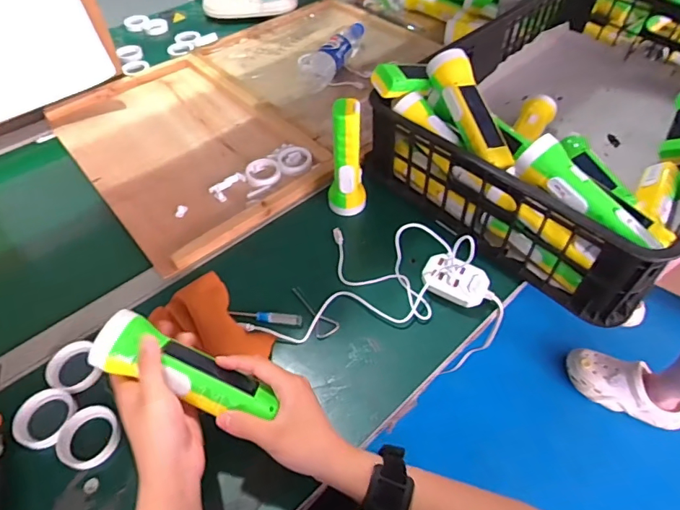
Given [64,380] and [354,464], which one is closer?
[354,464]

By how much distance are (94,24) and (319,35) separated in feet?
1.540

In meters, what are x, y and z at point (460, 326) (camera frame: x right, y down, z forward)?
(0.142, 0.082, 0.558)

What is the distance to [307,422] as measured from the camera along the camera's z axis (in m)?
0.422

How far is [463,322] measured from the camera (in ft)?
1.837

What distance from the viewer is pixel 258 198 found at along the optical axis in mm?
672

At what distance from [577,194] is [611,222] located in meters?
0.043

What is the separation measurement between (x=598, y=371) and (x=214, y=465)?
3.949 feet

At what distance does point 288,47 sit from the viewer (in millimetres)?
992

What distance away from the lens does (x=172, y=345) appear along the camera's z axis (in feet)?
1.461

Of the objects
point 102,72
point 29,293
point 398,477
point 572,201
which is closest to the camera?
point 398,477

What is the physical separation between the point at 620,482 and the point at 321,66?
130.3cm

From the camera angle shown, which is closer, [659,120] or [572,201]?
[572,201]

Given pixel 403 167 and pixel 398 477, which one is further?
pixel 403 167

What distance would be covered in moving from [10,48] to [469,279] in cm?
80.3

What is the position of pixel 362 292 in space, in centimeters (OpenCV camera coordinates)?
(2.8, 4.5, 58.2)

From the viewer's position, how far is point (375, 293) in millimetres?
582

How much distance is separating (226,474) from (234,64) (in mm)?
792

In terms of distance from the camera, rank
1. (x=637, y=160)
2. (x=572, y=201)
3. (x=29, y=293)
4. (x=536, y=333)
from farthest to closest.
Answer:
1. (x=536, y=333)
2. (x=29, y=293)
3. (x=637, y=160)
4. (x=572, y=201)

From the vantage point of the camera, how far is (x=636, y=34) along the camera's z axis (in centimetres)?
88.6

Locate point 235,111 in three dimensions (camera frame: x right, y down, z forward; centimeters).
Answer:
(-19.0, -26.2, 81.8)

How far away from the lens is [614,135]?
0.804m

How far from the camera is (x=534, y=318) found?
4.578 ft
